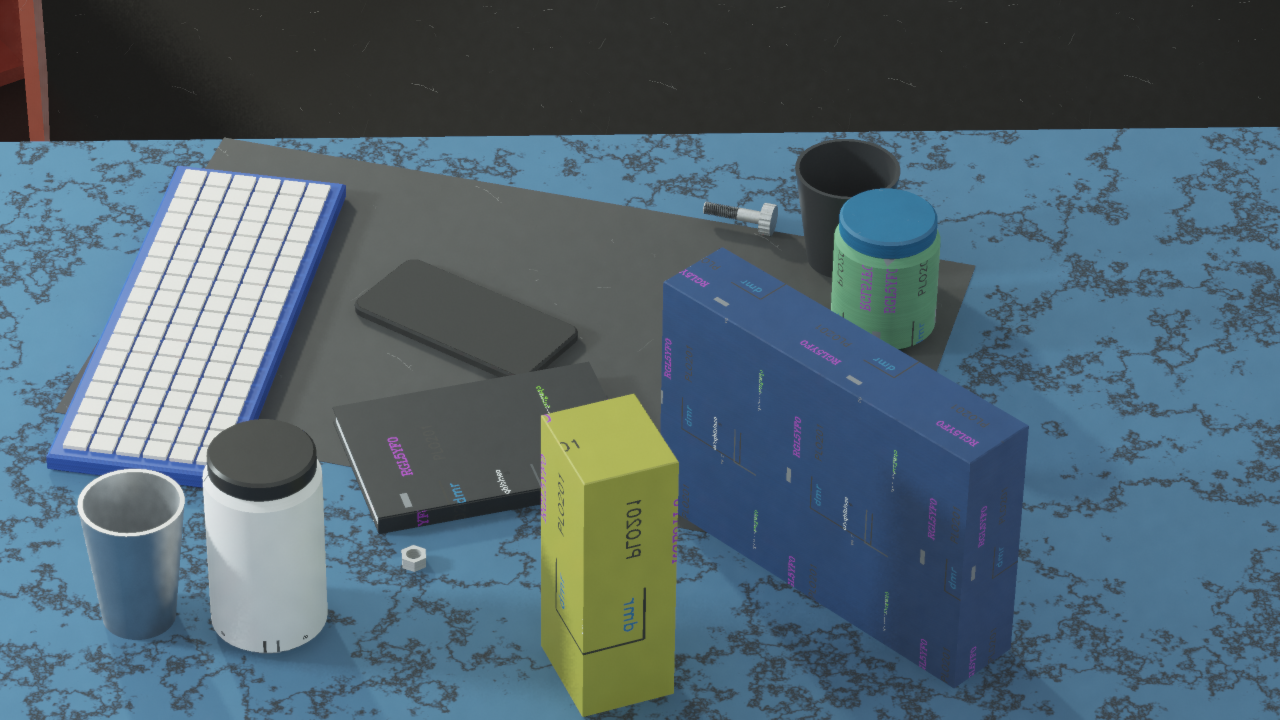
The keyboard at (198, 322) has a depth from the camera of 3.2 m.
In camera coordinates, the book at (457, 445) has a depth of 3.1 m.
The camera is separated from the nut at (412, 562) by 3.0 m.
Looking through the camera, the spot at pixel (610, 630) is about 2.9 m away.
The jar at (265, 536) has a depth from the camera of 2.9 m.
